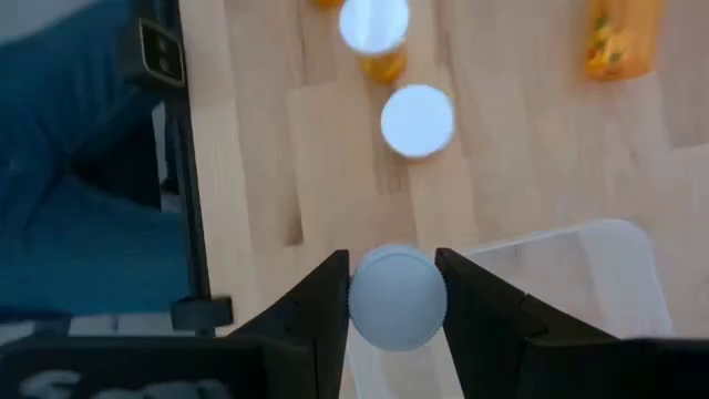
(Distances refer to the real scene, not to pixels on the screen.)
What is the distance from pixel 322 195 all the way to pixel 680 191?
0.859 feet

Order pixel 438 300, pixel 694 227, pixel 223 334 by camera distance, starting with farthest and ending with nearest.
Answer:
pixel 223 334 > pixel 694 227 > pixel 438 300

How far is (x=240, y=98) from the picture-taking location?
0.31 metres

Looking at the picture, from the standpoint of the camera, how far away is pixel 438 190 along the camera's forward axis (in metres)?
0.28

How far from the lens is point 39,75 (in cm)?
59.7

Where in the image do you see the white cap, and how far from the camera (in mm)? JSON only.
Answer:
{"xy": [397, 316], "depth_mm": 89}

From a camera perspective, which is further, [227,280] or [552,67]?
[227,280]

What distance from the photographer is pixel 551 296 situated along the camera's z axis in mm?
266

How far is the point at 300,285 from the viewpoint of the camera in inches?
3.12

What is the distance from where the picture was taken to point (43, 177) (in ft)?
1.94

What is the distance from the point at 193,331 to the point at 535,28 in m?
0.37

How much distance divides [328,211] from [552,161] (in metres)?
0.18

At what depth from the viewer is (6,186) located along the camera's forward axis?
58.7 cm

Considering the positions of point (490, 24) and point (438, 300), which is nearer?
point (438, 300)

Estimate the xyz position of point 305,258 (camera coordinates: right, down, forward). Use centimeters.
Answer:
(-4.2, 4.7, 30.1)

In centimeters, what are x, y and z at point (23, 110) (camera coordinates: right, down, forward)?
(-55.1, -15.2, 59.1)

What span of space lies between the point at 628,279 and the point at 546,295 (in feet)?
0.19

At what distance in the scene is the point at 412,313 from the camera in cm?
8.9
